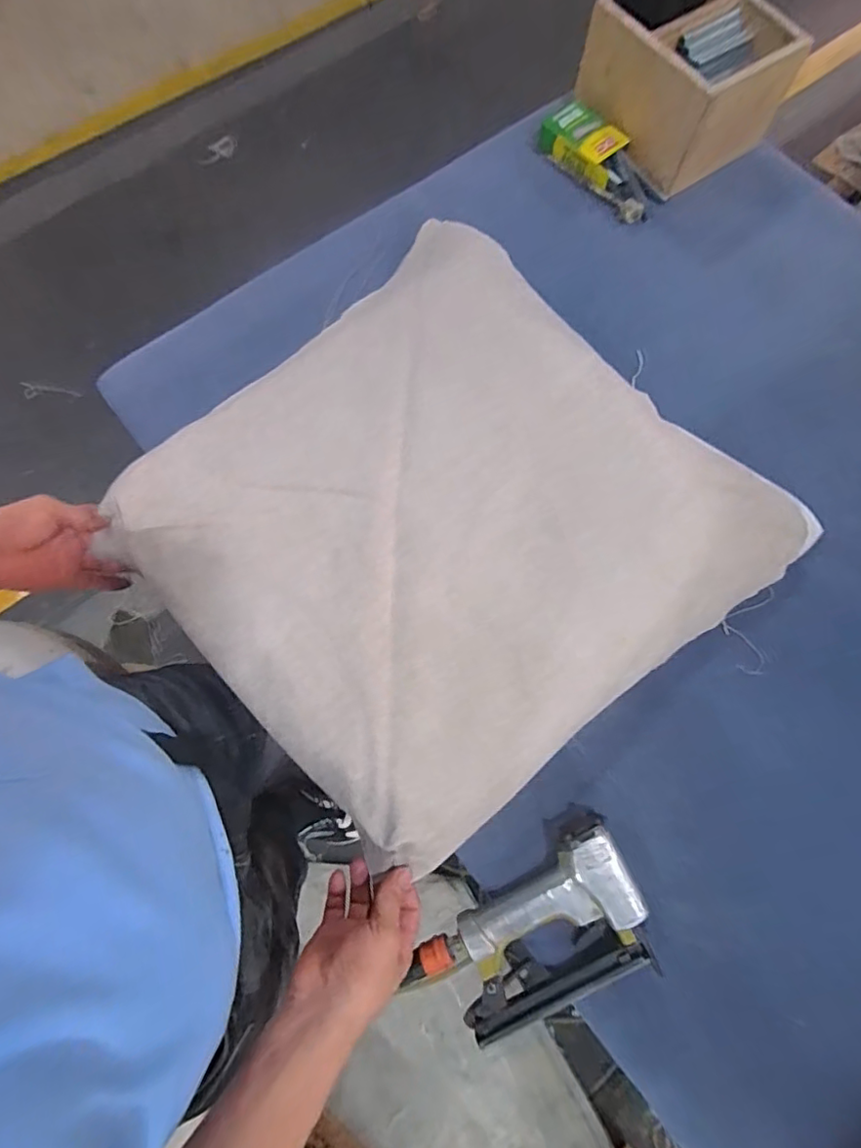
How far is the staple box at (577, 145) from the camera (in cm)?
77.1
